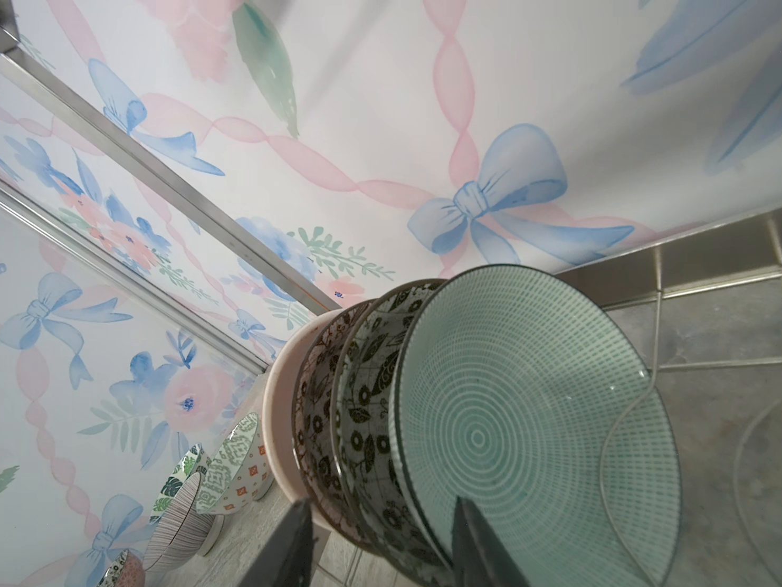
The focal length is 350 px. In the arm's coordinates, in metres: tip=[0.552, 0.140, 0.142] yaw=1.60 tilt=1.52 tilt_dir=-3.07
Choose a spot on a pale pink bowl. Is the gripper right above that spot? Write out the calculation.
Pale pink bowl: pixel (281, 400)
Spot straight below the gripper: below the picture
Offset right in the picture ≈ -0.062 m
Offset up in the picture ≈ 0.082 m
Picture right, in the arm's axes = (cos(yaw), sin(yaw)) = (cos(1.60), sin(1.60)) = (-0.029, 1.000)
Picture up, in the arm's axes = (-sin(yaw), cos(yaw)) = (-1.000, -0.029)
Move = offset right · picture right + offset up · picture up = -0.062 · (-0.029, 1.000) + 0.082 · (-1.000, -0.029) = (-0.080, -0.064) m
New position = tip + move = (0.552, 0.140) + (-0.080, -0.064) = (0.472, 0.076) m
Length of the move = √((-0.080)² + (-0.064)²) = 0.102 m
Lined up (within 0.02 m)? 0.102 ≥ 0.02, so no
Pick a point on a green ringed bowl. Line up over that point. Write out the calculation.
Green ringed bowl: pixel (534, 433)
Spot straight below the gripper: below the picture
Offset right in the picture ≈ 0.033 m
Offset up in the picture ≈ 0.043 m
Picture right, in the arm's axes = (cos(yaw), sin(yaw)) = (cos(1.60), sin(1.60)) = (-0.029, 1.000)
Picture up, in the arm's axes = (-sin(yaw), cos(yaw)) = (-1.000, -0.029)
Move = offset right · picture right + offset up · picture up = 0.033 · (-0.029, 1.000) + 0.043 · (-1.000, -0.029) = (-0.044, 0.032) m
New position = tip + move = (0.552, 0.140) + (-0.044, 0.032) = (0.508, 0.172) m
Length of the move = √((-0.044)² + 0.032²) = 0.054 m
Lined up before the move (within 0.02 m)? 0.054 ≥ 0.02, so no
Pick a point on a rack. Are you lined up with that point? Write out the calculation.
Rack: pixel (714, 268)
Spot straight below the gripper: below the picture
Offset right in the picture ≈ 0.134 m
Offset up in the picture ≈ 0.097 m
Picture right, in the arm's axes = (cos(yaw), sin(yaw)) = (cos(1.60), sin(1.60)) = (-0.029, 1.000)
Picture up, in the arm's axes = (-sin(yaw), cos(yaw)) = (-1.000, -0.029)
Move = offset right · picture right + offset up · picture up = 0.134 · (-0.029, 1.000) + 0.097 · (-1.000, -0.029) = (-0.101, 0.131) m
New position = tip + move = (0.552, 0.140) + (-0.101, 0.131) = (0.451, 0.271) m
Length of the move = √((-0.101)² + 0.131²) = 0.165 m
Lined up (within 0.02 m)? 0.165 ≥ 0.02, so no
